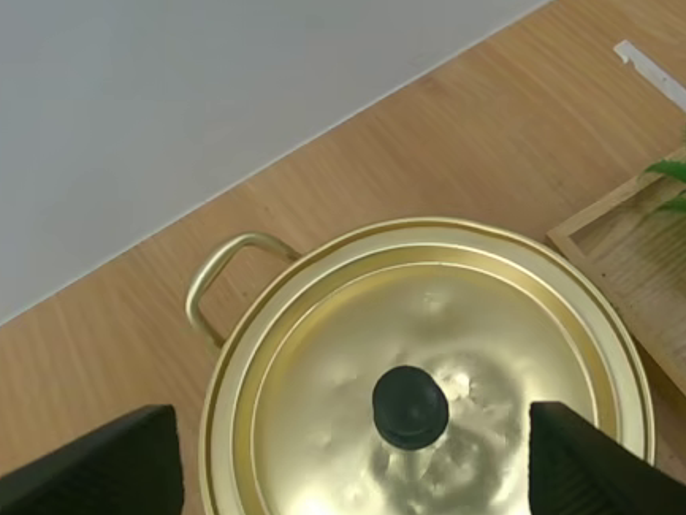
knob pixel = <411, 404>
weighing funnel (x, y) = Not found.
